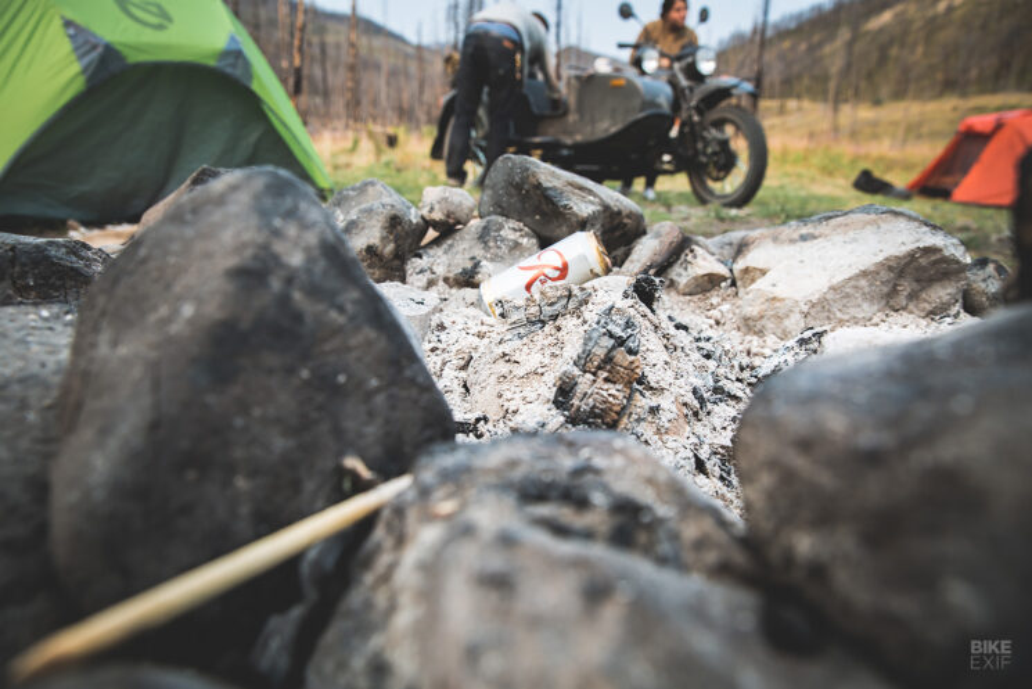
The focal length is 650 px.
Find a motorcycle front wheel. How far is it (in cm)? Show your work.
Pixel: (729, 158)
Endpoints: (721, 204), (737, 107)
Size in pixels = sqrt((737 - 721)**2 + (204 - 107)**2) = 98 px
Real size ~ 66.5 cm
Depth = focal length * real size / size in pixels = 650 * 66.5 / 98 = 441.1 cm
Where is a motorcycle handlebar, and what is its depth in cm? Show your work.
Pixel: (644, 45)
Endpoints: (617, 43), (693, 49)
Size in pixels = sqrt((693 - 617)**2 + (49 - 43)**2) = 76 px
Real size ~ 57.2 cm
Depth = focal length * real size / size in pixels = 650 * 57.2 / 76 = 489.2 cm
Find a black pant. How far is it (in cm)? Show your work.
Pixel: (500, 96)
Endpoints: (464, 179), (497, 36)
Size in pixels = sqrt((497 - 464)**2 + (179 - 36)**2) = 147 px
Real size ~ 86.9 cm
Depth = focal length * real size / size in pixels = 650 * 86.9 / 147 = 384.3 cm
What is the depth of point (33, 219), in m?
3.553
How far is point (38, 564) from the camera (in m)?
1.222
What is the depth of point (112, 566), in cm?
119.8
